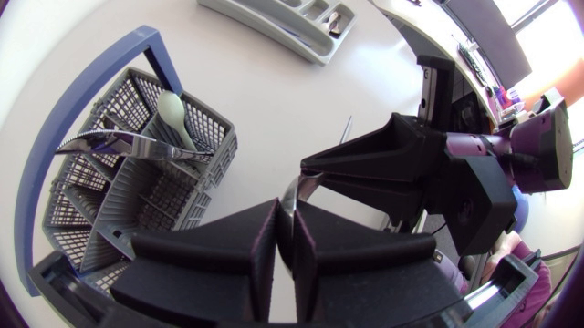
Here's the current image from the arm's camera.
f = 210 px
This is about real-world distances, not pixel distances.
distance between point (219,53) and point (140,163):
25.4 centimetres
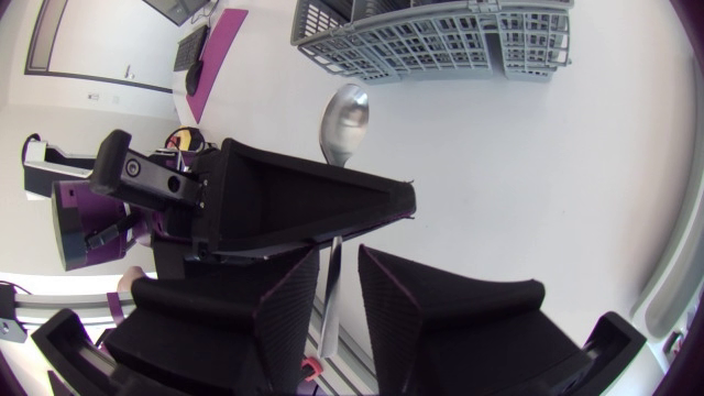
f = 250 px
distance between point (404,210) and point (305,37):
16.5 centimetres
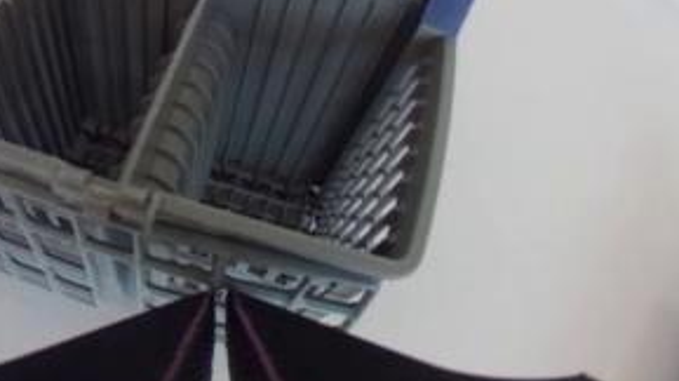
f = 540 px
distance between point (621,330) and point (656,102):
19.1 centimetres
